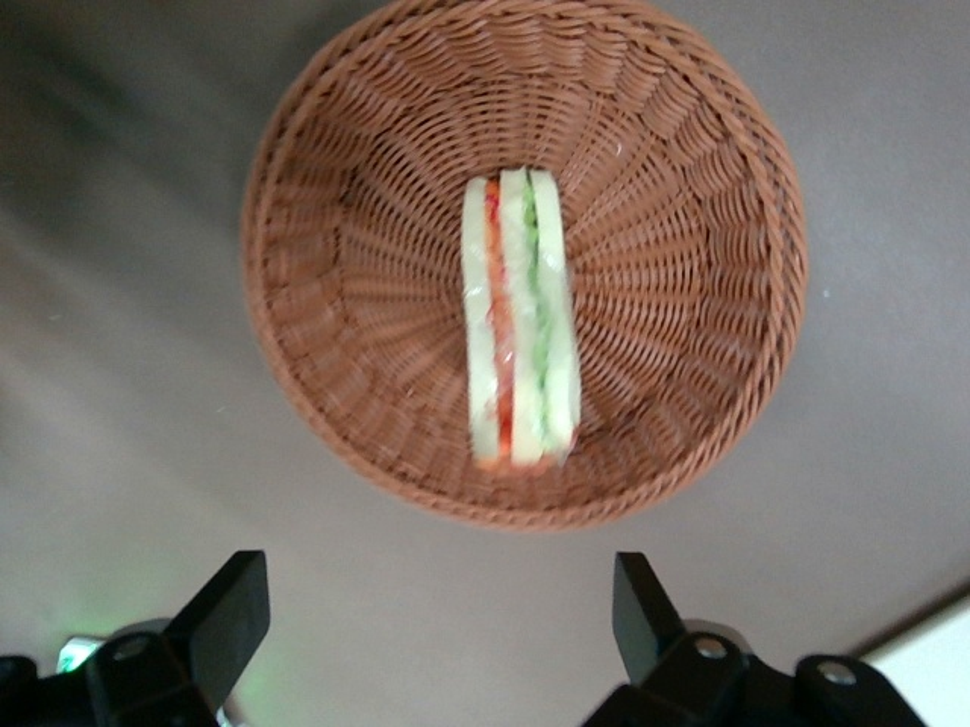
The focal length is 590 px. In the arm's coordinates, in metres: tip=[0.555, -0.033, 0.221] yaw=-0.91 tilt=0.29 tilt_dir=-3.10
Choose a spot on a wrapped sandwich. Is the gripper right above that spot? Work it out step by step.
Wrapped sandwich: pixel (520, 314)
Spot straight below the gripper: (501, 394)
Offset right in the image ≈ 0.005 m
Offset up in the image ≈ 0.029 m
Image right, in the arm's axes = (cos(yaw), sin(yaw)) = (cos(-0.91), sin(-0.91)) = (0.614, -0.790)
Image up, in the arm's axes = (-sin(yaw), cos(yaw)) = (0.790, 0.614)
Move = offset right * image right + offset up * image up = 0.005 * (0.614, -0.790) + 0.029 * (0.790, 0.614) = (0.026, 0.014) m
Goal = tip + move = (0.555, -0.033) + (0.026, 0.014) = (0.581, -0.019) m
Length of the move = sqrt(0.026^2 + 0.014^2) = 0.030 m
Lined up (within 0.02 m)? 0.030 >= 0.02, so no
